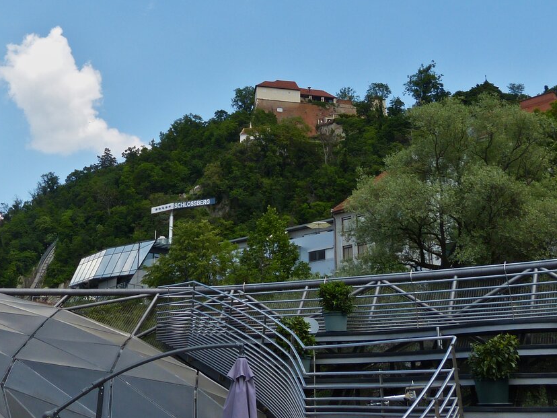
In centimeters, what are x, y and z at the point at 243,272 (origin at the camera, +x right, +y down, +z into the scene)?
(-230, 424, 4891)

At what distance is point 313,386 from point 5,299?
32.0 ft

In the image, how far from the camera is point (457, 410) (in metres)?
14.4

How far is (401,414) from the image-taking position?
1429 cm

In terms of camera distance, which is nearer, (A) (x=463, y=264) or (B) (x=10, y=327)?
(B) (x=10, y=327)

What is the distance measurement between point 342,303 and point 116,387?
6485 millimetres

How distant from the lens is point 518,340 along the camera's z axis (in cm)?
1795

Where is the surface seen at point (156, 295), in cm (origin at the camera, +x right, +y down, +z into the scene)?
(-353, 251, 2122)

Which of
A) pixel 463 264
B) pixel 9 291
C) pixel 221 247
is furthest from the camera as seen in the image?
pixel 221 247

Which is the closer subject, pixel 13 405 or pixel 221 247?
pixel 13 405

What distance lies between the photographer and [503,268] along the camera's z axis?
18659 mm

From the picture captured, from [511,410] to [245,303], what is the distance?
702 centimetres

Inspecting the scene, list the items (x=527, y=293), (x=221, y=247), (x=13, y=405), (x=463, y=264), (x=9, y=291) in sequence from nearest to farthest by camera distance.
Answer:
1. (x=13, y=405)
2. (x=527, y=293)
3. (x=9, y=291)
4. (x=463, y=264)
5. (x=221, y=247)

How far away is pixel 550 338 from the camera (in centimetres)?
1769

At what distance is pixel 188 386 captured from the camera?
59.8 ft

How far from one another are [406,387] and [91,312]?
10099mm

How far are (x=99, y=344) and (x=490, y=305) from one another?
10003 millimetres

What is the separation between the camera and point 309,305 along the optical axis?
21.7 m

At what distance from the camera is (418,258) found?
34.5 metres

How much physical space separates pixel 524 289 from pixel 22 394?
12.4m

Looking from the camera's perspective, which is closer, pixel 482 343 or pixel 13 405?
pixel 13 405

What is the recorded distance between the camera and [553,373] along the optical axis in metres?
16.0

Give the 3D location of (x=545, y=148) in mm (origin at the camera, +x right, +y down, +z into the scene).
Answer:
(12684, -2874, 35657)
